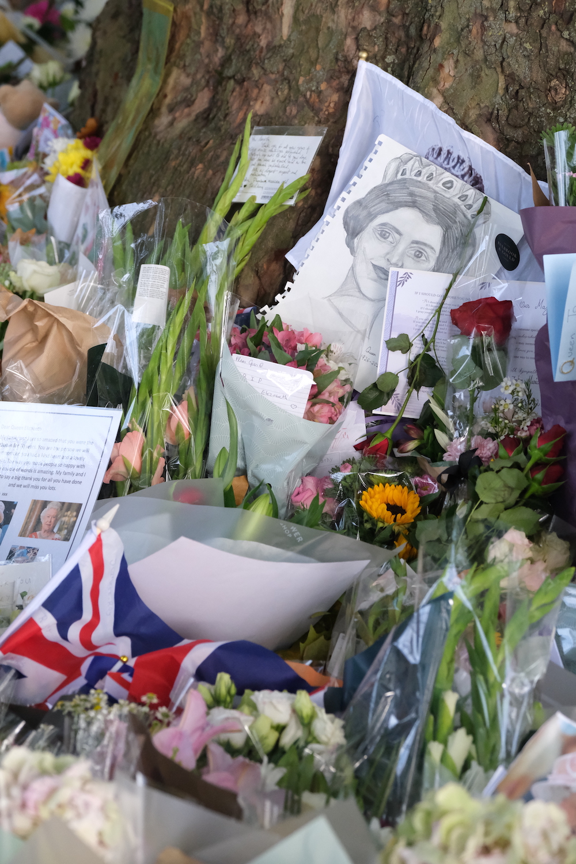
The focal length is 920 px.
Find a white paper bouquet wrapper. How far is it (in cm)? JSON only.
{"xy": [265, 435], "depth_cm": 121.9}
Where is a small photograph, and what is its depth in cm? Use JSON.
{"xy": [50, 520], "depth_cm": 120.2}
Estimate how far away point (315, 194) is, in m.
1.639
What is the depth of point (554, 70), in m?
1.519
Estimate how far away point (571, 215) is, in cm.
124.3
